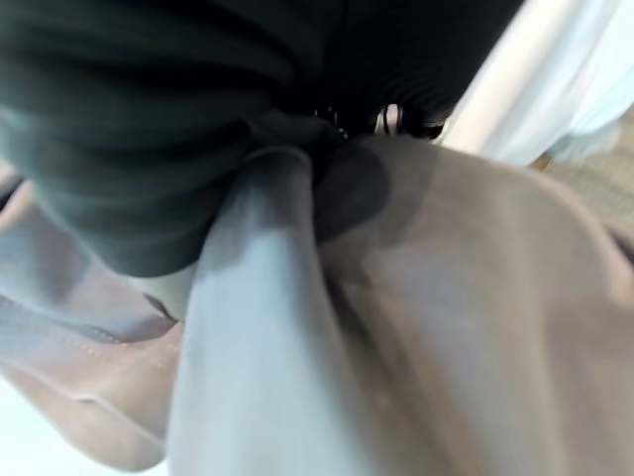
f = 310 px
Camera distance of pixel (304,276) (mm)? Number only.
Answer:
63
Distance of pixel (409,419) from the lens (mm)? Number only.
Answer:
63
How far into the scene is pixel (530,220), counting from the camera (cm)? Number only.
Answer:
8.9
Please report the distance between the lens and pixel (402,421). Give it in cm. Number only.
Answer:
6.2
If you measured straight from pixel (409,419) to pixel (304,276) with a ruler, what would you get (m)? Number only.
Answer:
0.036
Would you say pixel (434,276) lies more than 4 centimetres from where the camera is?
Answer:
yes
